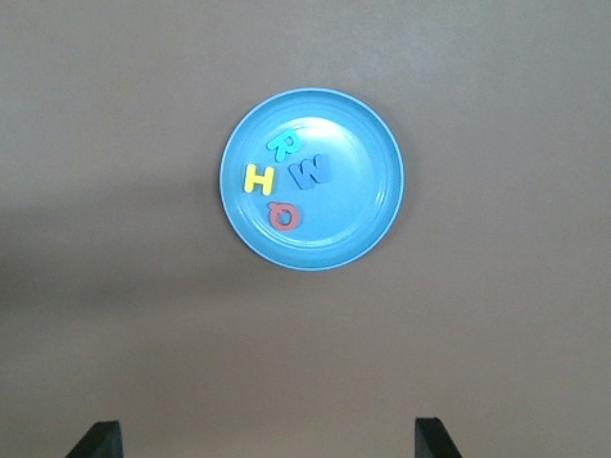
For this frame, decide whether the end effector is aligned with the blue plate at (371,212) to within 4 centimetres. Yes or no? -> No.
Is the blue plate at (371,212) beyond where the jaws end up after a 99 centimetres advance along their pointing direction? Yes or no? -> No.
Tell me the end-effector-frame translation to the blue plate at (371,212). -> Right by 9.1 centimetres / up by 5.1 centimetres / forward by 39.8 centimetres.
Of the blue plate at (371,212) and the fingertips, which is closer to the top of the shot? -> The blue plate at (371,212).
